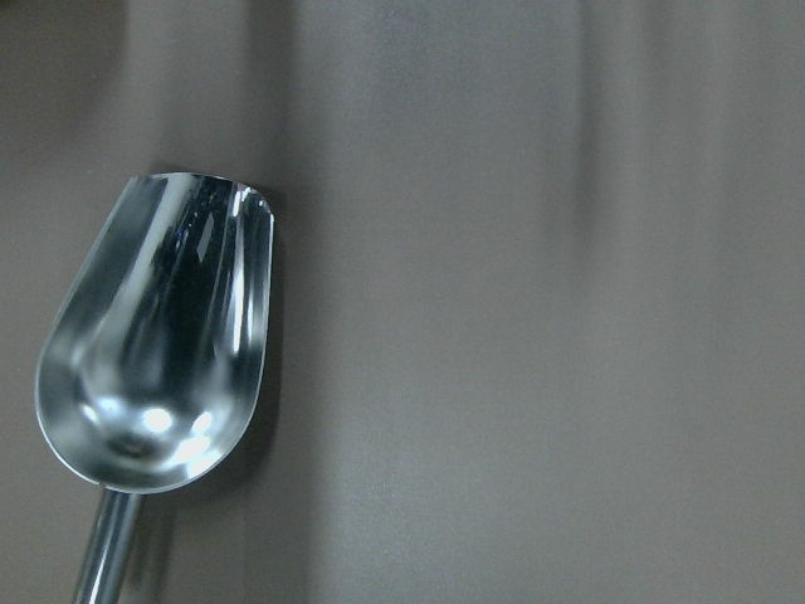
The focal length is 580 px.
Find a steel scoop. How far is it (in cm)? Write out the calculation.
Position in the image: (152, 352)
Opposite edges: (37, 374), (258, 406)
Span in pixels = √((258 − 37)² + (406 − 374)²) = 223 px
Actual span ≈ 9.6 cm
Depth = focal length × actual span / span in pixels = 580 × 9.6 / 223 = 25.0 cm
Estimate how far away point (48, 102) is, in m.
0.288
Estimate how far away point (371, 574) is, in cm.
30.4
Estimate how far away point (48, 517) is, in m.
0.303
